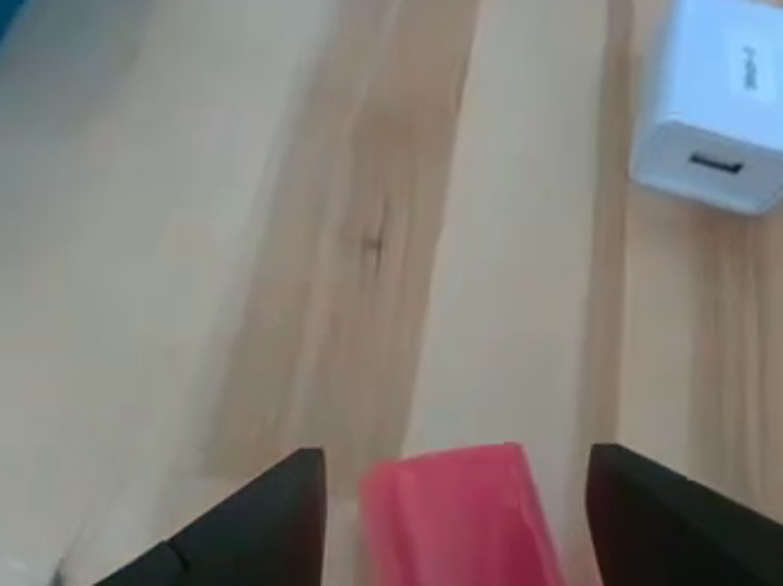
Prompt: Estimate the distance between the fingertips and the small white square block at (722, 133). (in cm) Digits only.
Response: 12

